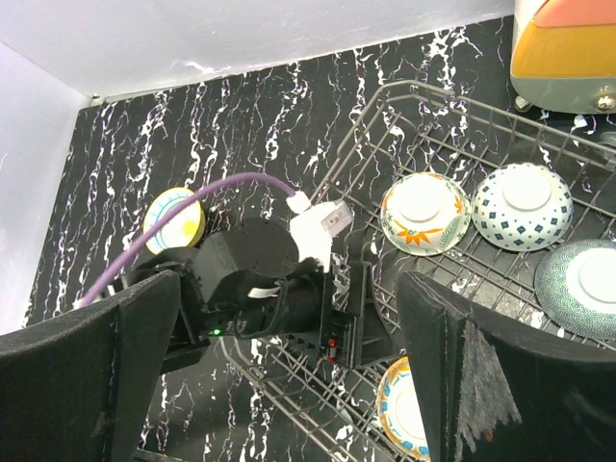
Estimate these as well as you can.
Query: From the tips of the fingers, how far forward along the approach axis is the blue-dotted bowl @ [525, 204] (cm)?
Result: 21.6 cm
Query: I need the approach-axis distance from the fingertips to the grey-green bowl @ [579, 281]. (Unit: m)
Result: 0.128 m
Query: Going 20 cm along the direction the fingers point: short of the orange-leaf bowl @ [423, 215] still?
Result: Yes
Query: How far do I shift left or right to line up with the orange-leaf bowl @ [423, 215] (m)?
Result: Right by 0.157 m
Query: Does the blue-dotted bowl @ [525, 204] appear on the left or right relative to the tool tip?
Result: Right
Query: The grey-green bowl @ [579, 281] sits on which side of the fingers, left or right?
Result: Right
